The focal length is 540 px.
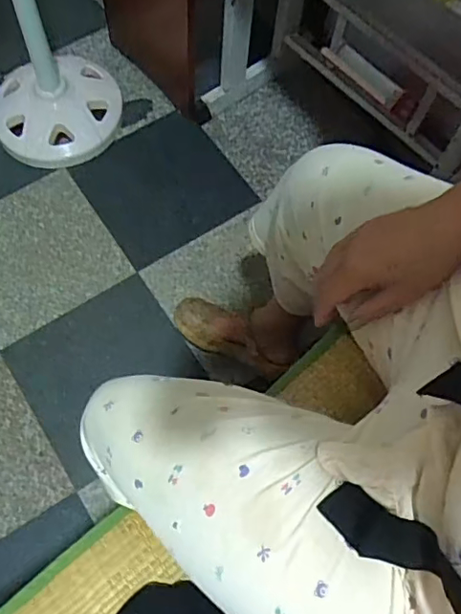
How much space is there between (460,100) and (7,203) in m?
0.87

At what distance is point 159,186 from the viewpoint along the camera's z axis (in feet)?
3.73

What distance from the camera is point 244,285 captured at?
42.42 inches

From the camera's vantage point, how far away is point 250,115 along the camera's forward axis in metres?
1.27

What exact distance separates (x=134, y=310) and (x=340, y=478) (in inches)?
28.49

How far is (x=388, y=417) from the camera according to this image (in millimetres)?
409

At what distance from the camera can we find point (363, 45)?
106.8cm

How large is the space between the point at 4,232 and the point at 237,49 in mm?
630

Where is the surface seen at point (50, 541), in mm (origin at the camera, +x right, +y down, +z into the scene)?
(-301, 393, 856)

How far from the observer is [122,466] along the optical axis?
0.42 metres

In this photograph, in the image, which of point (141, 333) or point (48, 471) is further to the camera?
point (141, 333)

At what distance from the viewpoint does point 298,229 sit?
1.931 feet

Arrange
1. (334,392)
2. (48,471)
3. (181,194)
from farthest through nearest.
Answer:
(181,194), (48,471), (334,392)

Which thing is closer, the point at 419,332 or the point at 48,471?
the point at 419,332

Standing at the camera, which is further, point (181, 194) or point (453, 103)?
point (181, 194)

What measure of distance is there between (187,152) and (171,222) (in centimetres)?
17.3

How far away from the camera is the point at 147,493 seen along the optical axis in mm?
404

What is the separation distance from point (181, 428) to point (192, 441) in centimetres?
1.4

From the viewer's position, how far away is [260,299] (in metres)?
1.08

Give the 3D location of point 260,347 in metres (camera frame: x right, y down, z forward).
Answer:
(0.049, 0.071, 0.930)

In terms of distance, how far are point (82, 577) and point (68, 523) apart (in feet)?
1.58

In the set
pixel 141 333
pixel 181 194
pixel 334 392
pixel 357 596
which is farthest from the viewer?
pixel 181 194

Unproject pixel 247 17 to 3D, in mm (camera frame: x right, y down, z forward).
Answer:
(29, -580, 1131)
